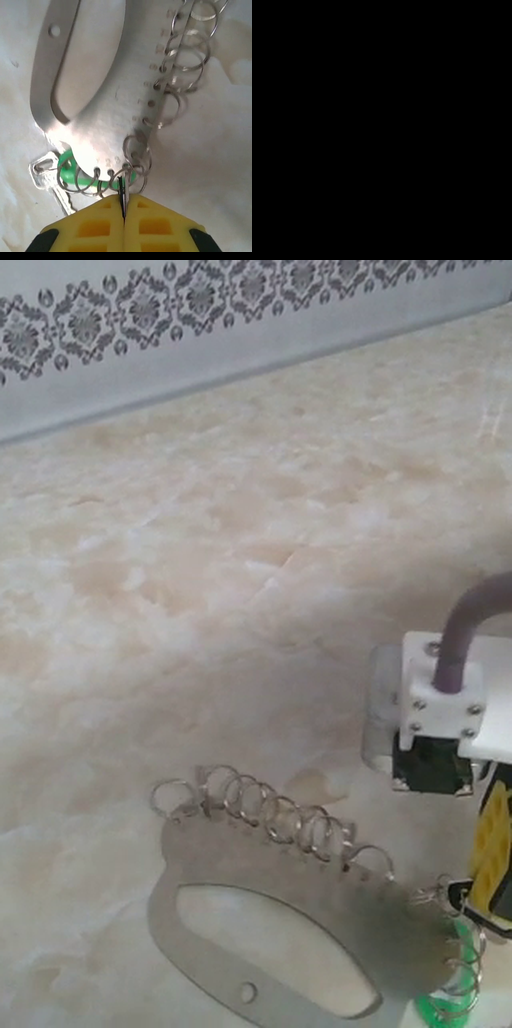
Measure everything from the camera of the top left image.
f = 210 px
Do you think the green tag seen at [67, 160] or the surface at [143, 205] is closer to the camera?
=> The surface at [143, 205], by the look of it.
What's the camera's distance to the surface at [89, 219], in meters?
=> Close to 0.070 m.
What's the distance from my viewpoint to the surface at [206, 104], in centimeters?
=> Approximately 11.8 cm.
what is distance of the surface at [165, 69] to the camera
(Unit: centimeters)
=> About 12.0 cm from the camera.
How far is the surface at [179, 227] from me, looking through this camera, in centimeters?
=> Approximately 6.4 cm.
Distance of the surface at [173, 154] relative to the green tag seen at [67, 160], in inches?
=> Straight line: 2.6 in.
